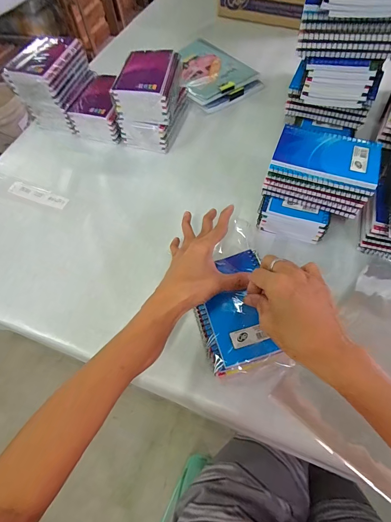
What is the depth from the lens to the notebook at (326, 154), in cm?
40.1
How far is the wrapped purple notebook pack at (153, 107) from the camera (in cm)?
57.2
